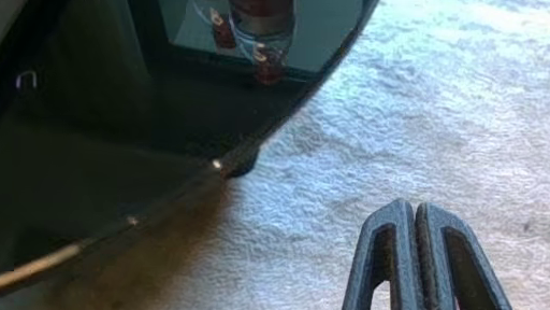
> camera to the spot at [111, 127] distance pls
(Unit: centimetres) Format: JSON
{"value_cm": 48.2}
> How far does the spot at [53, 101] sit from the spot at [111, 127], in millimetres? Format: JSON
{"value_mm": 47}
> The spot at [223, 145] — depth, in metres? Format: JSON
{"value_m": 0.468}
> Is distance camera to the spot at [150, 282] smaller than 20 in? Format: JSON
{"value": false}
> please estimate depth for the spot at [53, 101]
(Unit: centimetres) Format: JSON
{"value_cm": 49.8}
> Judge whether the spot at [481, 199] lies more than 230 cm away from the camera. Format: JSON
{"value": false}
